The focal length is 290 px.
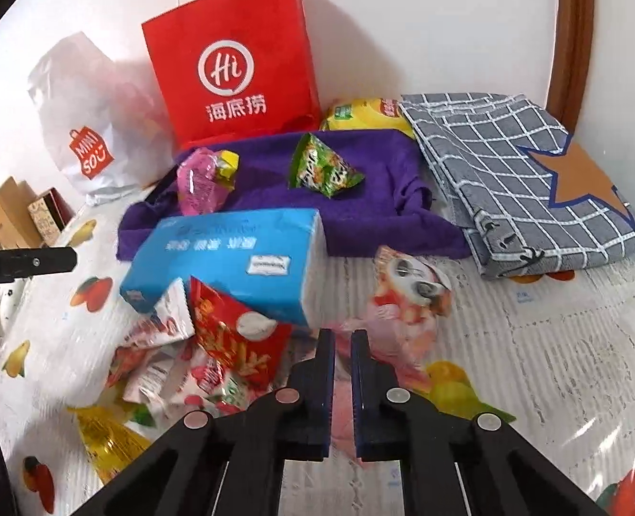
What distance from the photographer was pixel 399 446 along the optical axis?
63mm

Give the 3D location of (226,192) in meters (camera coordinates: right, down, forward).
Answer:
(-0.109, -0.078, 0.335)

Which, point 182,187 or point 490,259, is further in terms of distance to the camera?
point 182,187

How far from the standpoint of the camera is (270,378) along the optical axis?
0.568 feet

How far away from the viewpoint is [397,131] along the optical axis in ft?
1.173

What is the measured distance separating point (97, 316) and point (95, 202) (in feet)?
1.029

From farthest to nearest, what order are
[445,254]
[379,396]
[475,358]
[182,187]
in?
1. [182,187]
2. [445,254]
3. [475,358]
4. [379,396]

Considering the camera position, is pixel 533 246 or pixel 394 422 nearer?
pixel 394 422

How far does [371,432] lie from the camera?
0.219ft

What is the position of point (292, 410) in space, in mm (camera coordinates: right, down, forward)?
(-8, 43, 74)

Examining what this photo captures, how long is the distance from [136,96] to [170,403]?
1.529 feet

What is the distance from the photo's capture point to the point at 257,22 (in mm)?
277

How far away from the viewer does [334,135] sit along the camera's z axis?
38.2 cm

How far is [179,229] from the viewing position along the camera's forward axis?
224 millimetres

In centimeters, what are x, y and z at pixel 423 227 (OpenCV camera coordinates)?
(8.7, -2.5, 23.1)

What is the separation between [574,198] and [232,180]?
1.349 ft

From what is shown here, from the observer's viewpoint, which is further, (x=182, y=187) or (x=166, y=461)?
(x=182, y=187)

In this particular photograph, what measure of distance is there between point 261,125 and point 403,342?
363 mm

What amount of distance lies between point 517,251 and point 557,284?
2.54 inches

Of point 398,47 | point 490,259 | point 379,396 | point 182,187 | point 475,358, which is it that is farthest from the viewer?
point 398,47

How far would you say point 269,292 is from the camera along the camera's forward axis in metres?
0.171

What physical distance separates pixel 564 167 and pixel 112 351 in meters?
0.557

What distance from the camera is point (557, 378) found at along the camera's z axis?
0.468 feet
